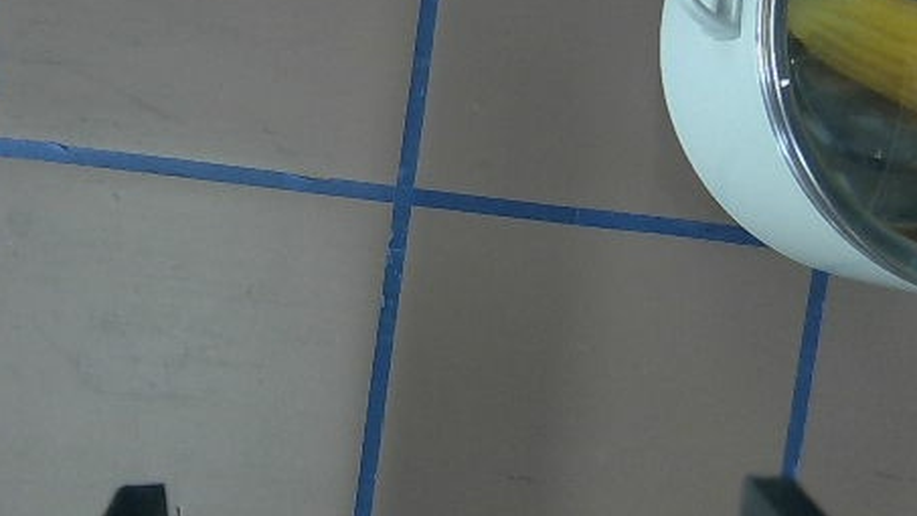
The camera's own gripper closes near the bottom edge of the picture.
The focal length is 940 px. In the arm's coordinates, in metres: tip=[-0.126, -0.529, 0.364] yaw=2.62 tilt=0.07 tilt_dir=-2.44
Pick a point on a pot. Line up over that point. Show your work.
Pot: at (843, 142)
Going straight down, the gripper lands at: (381, 245)
Error right in the image ≈ 0.231 m
Error up in the image ≈ 0.056 m
Image right, in the arm's axes = (cos(yaw), sin(yaw)) = (cos(2.62), sin(2.62)) = (-0.867, 0.498)
Image up, in the arm's axes = (-sin(yaw), cos(yaw)) = (-0.498, -0.867)
Move = error right × image right + error up × image up = 0.231 × (-0.867, 0.498) + 0.056 × (-0.498, -0.867) = (-0.228, 0.066) m
New position = tip + move = (-0.126, -0.529) + (-0.228, 0.066) = (-0.354, -0.463) m
Length of the move = √((-0.228)² + 0.066²) = 0.237 m
Lined up to begin with (within 0.02 m)? 0.237 ≥ 0.02, so no
